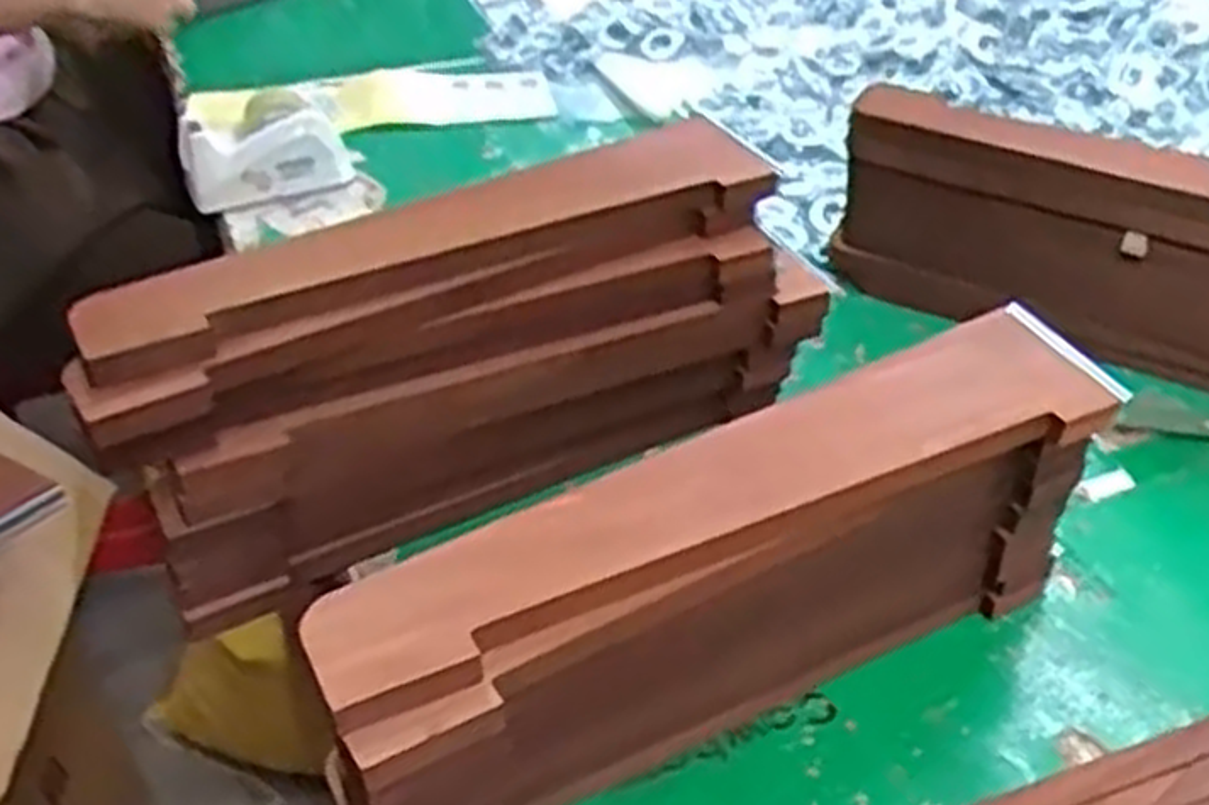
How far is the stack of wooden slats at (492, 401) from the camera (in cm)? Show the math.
Edge pixels: (102, 465), (775, 172)
Real span ≈ 38.2 cm
Apparent span = √((775 - 102)² + (465 - 172)²) = 734 px
Focal length ≈ 1230 px
Depth = focal length · real span / apparent span = 1230 · 38.2 / 734 = 64.0 cm
